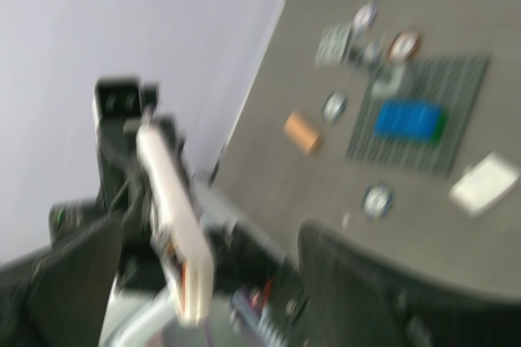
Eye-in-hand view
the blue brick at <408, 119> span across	38 millimeters
